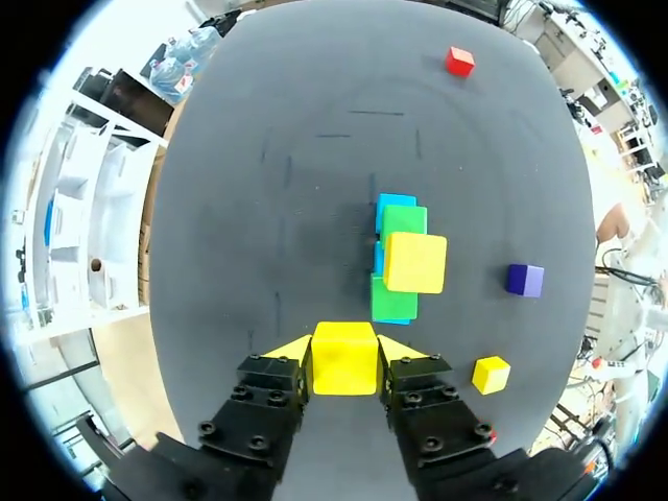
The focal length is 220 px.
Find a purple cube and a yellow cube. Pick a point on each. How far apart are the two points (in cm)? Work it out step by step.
Purple cube: at (525, 277), depth ≈ 15.9 cm
Yellow cube: at (413, 255), depth ≈ 10.8 cm
Difference in the image plane ≈ 14.2 cm
Depth difference = 15.9 - 10.8 = 5.1 cm
Straight-line distance = √(difference in the image plane² + depth difference²) = √(14.2² + 5.1²) = 15.1 cm
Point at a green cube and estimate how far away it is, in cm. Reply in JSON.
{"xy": [400, 218], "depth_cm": 13.8}
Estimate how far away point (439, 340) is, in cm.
19.3
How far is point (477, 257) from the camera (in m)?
0.191
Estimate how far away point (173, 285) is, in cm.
21.5
